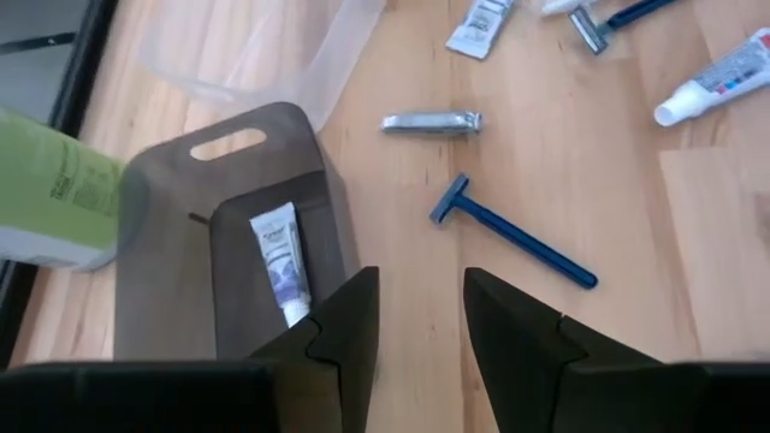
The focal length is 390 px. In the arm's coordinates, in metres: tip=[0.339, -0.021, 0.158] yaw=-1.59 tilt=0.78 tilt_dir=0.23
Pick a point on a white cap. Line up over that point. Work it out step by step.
White cap: pixel (682, 107)
Spot straight below the gripper: (461, 343)
Offset right in the picture ≈ 0.156 m
Offset up in the picture ≈ 0.143 m
Picture right, in the arm's axes = (cos(yaw), sin(yaw)) = (cos(-1.59), sin(-1.59)) = (-0.019, -1.000)
Picture up, in the arm's axes = (-sin(yaw), cos(yaw)) = (1.000, -0.019)
Move = offset right × picture right + offset up × picture up = 0.156 × (-0.019, -1.000) + 0.143 × (1.000, -0.019) = (0.140, -0.159) m
Goal = tip + move = (0.339, -0.021) + (0.140, -0.159) = (0.479, -0.180) m
Distance to move = √(0.140² + (-0.159)²) = 0.212 m
Lined up already (within 0.02 m)? 0.212 ≥ 0.02, so no
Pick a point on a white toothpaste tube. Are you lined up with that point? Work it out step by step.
White toothpaste tube: pixel (736, 76)
Spot straight below the gripper: (461, 343)
Offset right in the picture ≈ 0.194 m
Offset up in the picture ≈ 0.163 m
Picture right, in the arm's axes = (cos(yaw), sin(yaw)) = (cos(-1.59), sin(-1.59)) = (-0.019, -1.000)
Picture up, in the arm's axes = (-sin(yaw), cos(yaw)) = (1.000, -0.019)
Move = offset right × picture right + offset up × picture up = 0.194 × (-0.019, -1.000) + 0.163 × (1.000, -0.019) = (0.159, -0.197) m
Goal = tip + move = (0.339, -0.021) + (0.159, -0.197) = (0.498, -0.218) m
Distance to move = √(0.159² + (-0.197)²) = 0.253 m
Lined up (within 0.02 m)? 0.253 ≥ 0.02, so no
